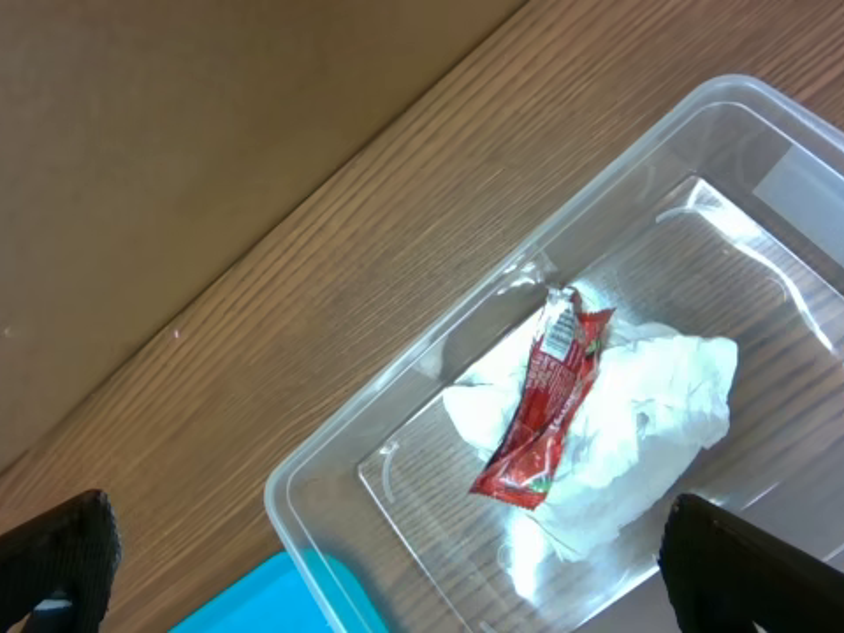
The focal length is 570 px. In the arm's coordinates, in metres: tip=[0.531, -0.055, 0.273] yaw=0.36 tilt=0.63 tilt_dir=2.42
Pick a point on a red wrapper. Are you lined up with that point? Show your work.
Red wrapper: at (544, 405)
Spot straight below the gripper: (530, 423)
Gap right in the picture ≈ 0.008 m
Gap up in the picture ≈ 0.011 m
Picture right, in the arm's axes = (cos(yaw), sin(yaw)) = (cos(0.36), sin(0.36)) = (0.936, 0.352)
Picture up, in the arm's axes = (-sin(yaw), cos(yaw)) = (-0.352, 0.936)
Move = gap right × picture right + gap up × picture up = 0.008 × (0.936, 0.352) + 0.011 × (-0.352, 0.936) = (0.004, 0.013) m
New position = tip + move = (0.531, -0.055) + (0.004, 0.013) = (0.535, -0.042) m
Distance to move = √(0.004² + 0.013²) = 0.014 m
Lined up (within 0.02 m)? 0.014 < 0.02, so yes
